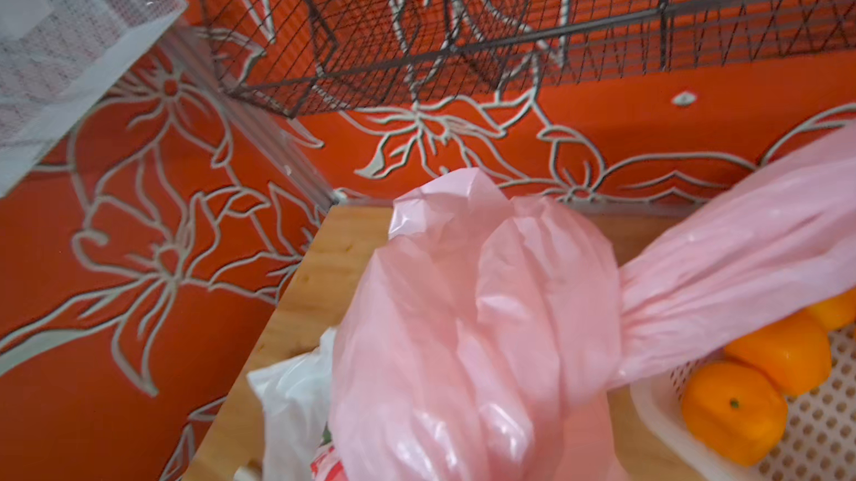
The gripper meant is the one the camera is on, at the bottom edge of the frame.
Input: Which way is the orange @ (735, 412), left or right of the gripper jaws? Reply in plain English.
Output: Measured against the claw, the orange @ (735, 412) lies right.
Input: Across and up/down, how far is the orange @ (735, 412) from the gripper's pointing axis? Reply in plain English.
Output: To line the gripper up with the orange @ (735, 412) in its own frame, it should move 210 mm right and 142 mm down.
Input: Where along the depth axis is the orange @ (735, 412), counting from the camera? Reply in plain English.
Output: Looking through the camera, the orange @ (735, 412) is about 298 mm away.
